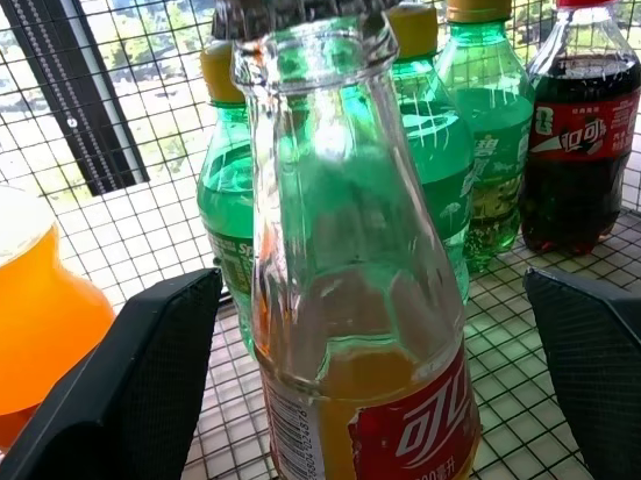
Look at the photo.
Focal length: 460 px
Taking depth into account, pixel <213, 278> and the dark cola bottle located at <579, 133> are 22.4cm apart.
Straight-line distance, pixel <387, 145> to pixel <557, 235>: 22.8cm.
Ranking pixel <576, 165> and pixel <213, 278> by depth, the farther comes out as pixel <576, 165>.
